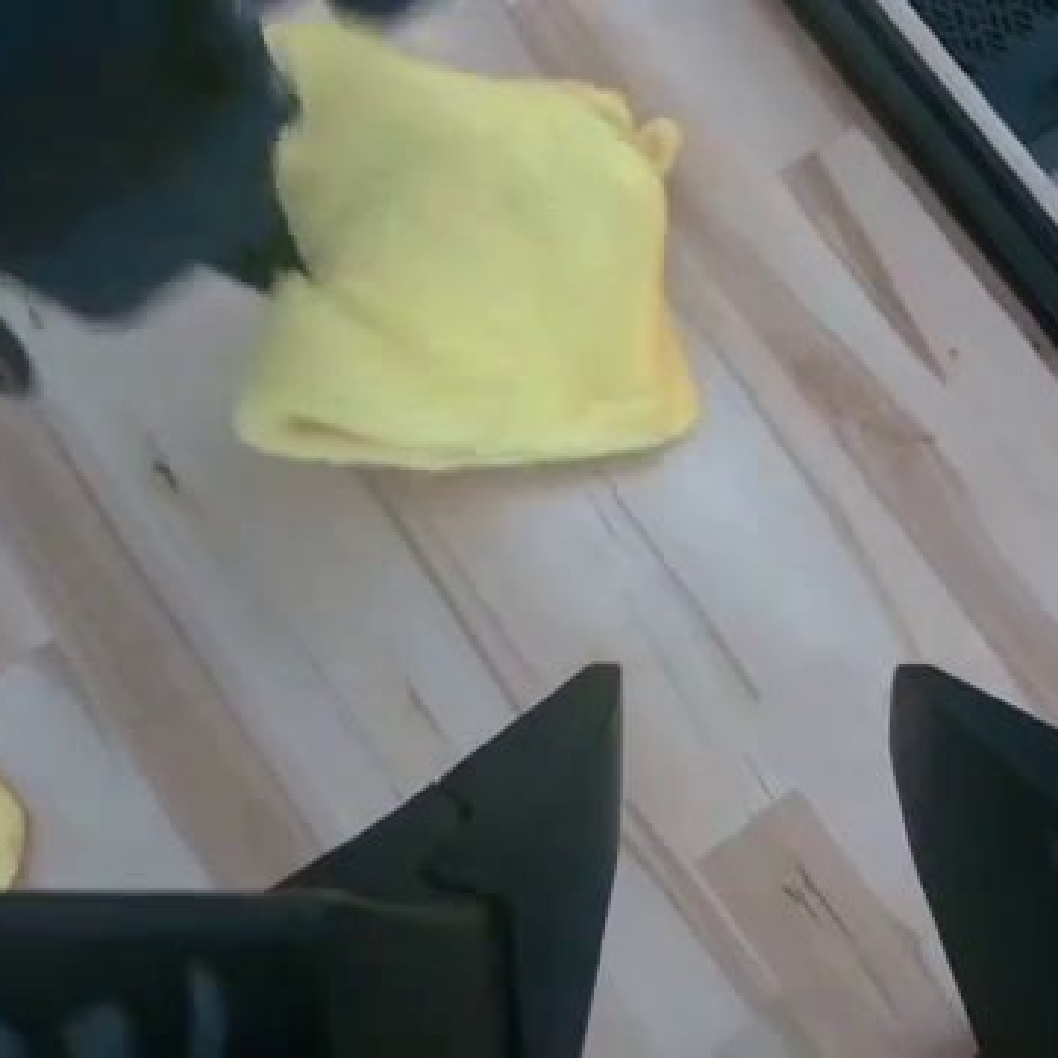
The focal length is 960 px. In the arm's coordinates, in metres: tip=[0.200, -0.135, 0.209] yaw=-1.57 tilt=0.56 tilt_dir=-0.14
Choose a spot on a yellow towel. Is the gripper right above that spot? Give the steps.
Yellow towel: at (471, 339)
Spot straight below the gripper: (639, 716)
Offset right in the image ≈ -0.061 m
Offset up in the image ≈ 0.125 m
Image right, in the arm's axes = (cos(yaw), sin(yaw)) = (cos(-1.57), sin(-1.57)) = (0.001, -1.000)
Image up, in the arm's axes = (-sin(yaw), cos(yaw)) = (1.000, 0.001)
Move = offset right · image right + offset up · image up = -0.061 · (0.001, -1.000) + 0.125 · (1.000, 0.001) = (0.125, 0.061) m
Goal = tip + move = (0.200, -0.135) + (0.125, 0.061) = (0.325, -0.074) m
Length of the move = √(0.125² + 0.061²) = 0.139 m
Lined up (within 0.02 m)? 0.139 ≥ 0.02, so no
